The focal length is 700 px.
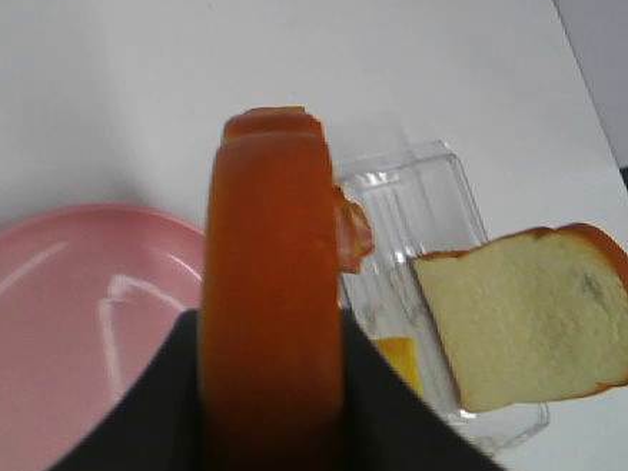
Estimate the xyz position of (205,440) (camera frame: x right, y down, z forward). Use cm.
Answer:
(-1.3, 2.5, 8.9)

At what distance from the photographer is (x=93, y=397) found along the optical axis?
0.34 metres

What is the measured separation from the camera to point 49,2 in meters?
0.39

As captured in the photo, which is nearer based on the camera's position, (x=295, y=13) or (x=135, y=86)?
(x=135, y=86)

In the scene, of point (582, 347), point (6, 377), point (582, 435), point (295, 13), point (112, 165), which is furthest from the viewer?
point (582, 435)

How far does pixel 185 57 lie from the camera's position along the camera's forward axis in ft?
1.42

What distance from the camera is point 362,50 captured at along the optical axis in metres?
0.53

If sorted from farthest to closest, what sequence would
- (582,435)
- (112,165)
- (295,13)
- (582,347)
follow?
(582,435) → (295,13) → (582,347) → (112,165)

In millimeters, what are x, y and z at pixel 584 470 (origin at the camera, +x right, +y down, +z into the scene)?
(201, 174, 569)

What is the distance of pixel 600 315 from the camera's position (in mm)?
419

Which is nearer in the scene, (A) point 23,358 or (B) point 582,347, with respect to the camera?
(A) point 23,358

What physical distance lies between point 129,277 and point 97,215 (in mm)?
40

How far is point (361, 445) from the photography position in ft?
0.27

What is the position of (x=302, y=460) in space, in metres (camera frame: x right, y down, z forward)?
(-0.002, 0.027, 0.087)

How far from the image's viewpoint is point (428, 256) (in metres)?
0.50

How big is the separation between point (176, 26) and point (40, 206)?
5.99 inches

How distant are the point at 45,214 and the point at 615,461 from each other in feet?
1.60

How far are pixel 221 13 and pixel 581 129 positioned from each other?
0.39m

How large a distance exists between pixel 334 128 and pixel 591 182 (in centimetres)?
30.0

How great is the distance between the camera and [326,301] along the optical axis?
90 mm

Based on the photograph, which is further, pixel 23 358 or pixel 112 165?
pixel 112 165

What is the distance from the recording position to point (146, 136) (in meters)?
0.40

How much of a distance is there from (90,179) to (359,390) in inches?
12.41
